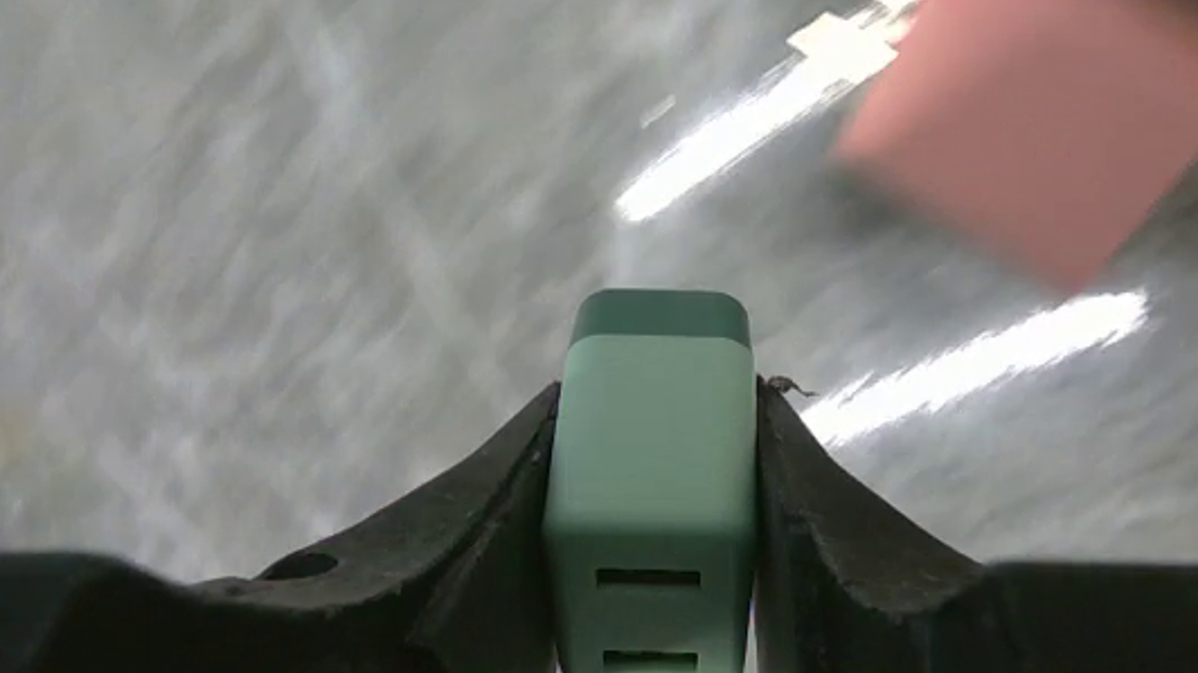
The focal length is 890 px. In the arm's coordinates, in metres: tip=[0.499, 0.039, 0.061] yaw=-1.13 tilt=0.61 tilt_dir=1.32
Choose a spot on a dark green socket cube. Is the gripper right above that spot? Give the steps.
Dark green socket cube: pixel (654, 464)
Spot straight below the gripper: (776, 290)
Error right in the image ≈ 0.016 m, after correcting for the viewing angle (in raw pixels, the point is left of the landing spot)
Error up in the image ≈ 0.015 m, after correcting for the viewing angle (in raw pixels, the point is below the landing spot)
Image right, in the arm's axes = (cos(yaw), sin(yaw)) = (cos(-1.13), sin(-1.13)) = (0.427, -0.904)
Image up, in the arm's axes = (-sin(yaw), cos(yaw)) = (0.904, 0.427)
Move = error right · image right + error up · image up = 0.016 · (0.427, -0.904) + 0.015 · (0.904, 0.427) = (0.020, -0.008) m
Goal = tip + move = (0.499, 0.039) + (0.020, -0.008) = (0.519, 0.031) m
Distance to move = √(0.020² + (-0.008)²) = 0.022 m
Lined up (within 0.02 m)? 0.022 ≥ 0.02, so no
